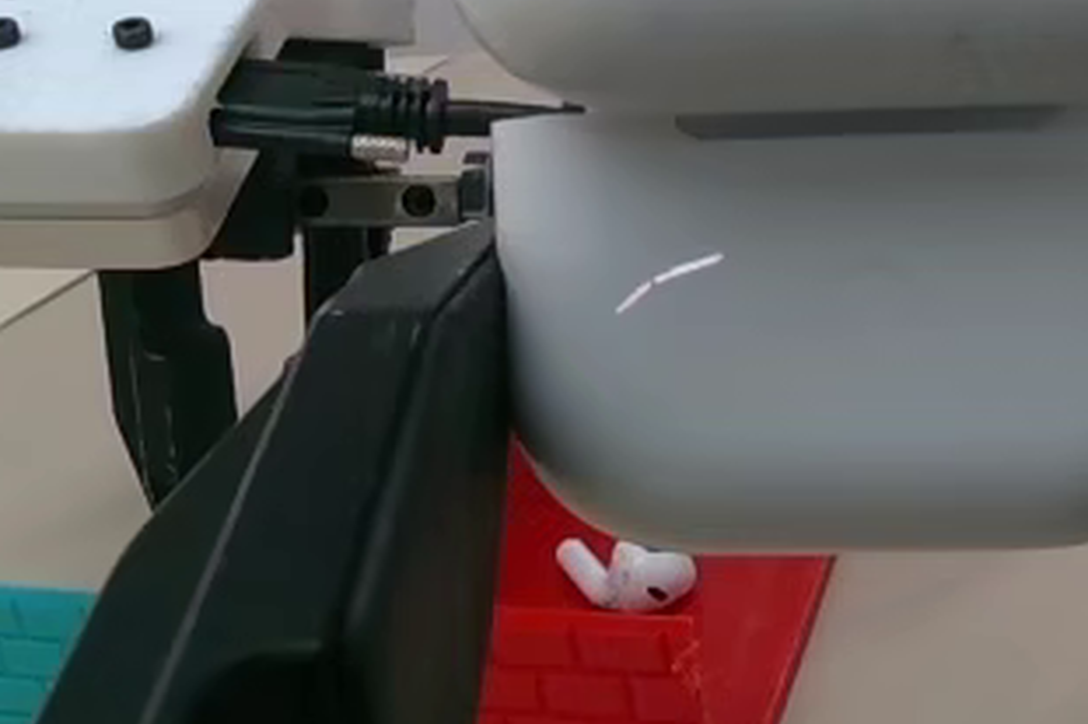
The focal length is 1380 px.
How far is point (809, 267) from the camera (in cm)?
8.6
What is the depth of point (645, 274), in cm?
8.7
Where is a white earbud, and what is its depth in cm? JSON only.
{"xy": [634, 582], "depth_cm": 24.8}
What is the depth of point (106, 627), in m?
0.062
